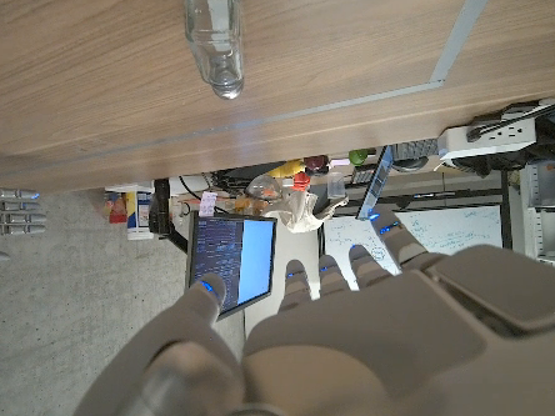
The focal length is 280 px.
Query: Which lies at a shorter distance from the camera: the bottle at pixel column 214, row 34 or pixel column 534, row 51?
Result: bottle at pixel column 214, row 34
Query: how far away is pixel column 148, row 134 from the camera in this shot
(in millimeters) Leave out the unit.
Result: 479
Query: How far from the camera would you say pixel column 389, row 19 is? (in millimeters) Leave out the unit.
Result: 252
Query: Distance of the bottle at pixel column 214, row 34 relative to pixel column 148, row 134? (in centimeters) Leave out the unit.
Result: 32.9
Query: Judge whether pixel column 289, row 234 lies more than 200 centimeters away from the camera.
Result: yes
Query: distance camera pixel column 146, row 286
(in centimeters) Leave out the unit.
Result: 151.7
